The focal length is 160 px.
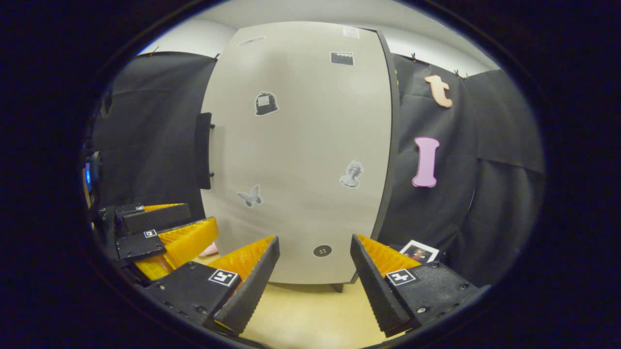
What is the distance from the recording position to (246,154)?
0.635ft

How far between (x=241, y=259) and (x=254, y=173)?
0.132 m

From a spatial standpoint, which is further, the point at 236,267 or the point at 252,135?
the point at 252,135

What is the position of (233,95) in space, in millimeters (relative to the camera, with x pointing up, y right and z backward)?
(135, -114, -173)

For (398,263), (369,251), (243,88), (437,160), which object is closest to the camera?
(398,263)

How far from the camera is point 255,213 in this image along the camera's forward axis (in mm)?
212

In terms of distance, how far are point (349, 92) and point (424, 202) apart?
750mm

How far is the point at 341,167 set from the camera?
20.1 cm

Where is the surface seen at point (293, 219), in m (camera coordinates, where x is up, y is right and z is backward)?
(-0.067, -0.026, -0.216)

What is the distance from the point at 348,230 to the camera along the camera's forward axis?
22.5 cm

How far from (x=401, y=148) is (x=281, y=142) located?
67.1 cm

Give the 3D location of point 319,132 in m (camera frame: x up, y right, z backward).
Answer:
(0.067, 0.010, -0.190)

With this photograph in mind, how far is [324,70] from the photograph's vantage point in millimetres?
169

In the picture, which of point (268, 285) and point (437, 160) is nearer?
point (268, 285)

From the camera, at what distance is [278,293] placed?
0.338 m

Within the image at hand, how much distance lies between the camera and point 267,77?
0.555 ft

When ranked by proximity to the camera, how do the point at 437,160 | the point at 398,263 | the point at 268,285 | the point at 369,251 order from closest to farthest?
the point at 398,263, the point at 369,251, the point at 268,285, the point at 437,160

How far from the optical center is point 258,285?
78 millimetres

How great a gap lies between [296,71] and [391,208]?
0.750 m

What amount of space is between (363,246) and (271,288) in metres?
0.437

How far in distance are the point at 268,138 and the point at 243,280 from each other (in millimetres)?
178

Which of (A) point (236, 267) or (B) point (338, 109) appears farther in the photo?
(B) point (338, 109)

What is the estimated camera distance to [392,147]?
19.6 cm
